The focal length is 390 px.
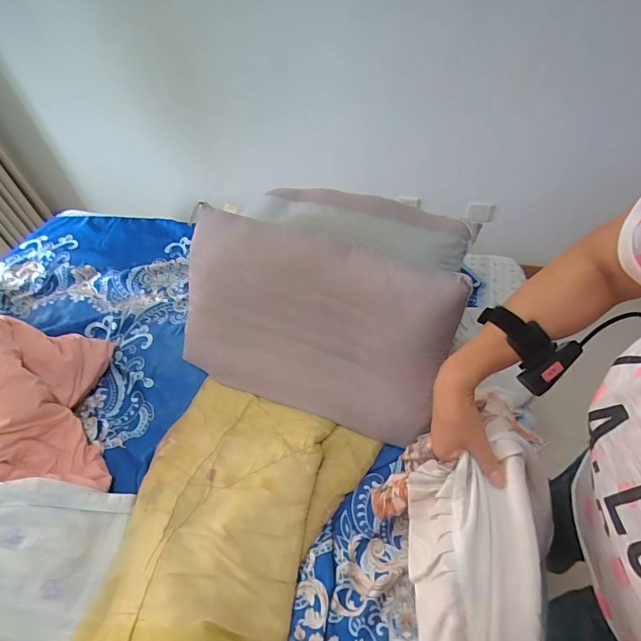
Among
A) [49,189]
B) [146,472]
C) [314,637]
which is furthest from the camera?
[49,189]

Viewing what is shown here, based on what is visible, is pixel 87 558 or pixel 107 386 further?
pixel 107 386

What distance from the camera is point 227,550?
0.711 m

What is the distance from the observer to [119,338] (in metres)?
1.152

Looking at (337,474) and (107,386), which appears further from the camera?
(107,386)

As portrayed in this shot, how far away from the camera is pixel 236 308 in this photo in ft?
3.070

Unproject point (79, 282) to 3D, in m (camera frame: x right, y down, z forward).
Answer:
(-0.817, -0.130, 1.315)

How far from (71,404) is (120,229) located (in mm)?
768

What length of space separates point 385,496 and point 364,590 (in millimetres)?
205

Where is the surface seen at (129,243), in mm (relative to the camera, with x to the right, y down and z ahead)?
(-713, -290, 1452)

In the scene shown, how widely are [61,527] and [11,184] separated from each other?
2.085 metres

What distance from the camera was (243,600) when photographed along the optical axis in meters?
0.672

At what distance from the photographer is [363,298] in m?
0.749

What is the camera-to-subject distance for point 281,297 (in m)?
0.883

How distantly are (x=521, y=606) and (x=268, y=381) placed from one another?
650mm

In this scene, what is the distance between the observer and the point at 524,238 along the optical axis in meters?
1.805

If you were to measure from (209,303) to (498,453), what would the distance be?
0.742 meters

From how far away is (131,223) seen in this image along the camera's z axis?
4.981 feet

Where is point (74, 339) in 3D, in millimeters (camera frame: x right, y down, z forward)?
(-645, 51, 1020)

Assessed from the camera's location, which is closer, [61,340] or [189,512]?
[189,512]

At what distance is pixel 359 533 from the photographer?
2.526 feet

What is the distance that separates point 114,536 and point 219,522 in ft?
0.724

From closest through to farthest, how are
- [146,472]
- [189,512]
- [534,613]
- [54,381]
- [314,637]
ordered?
1. [534,613]
2. [314,637]
3. [189,512]
4. [146,472]
5. [54,381]
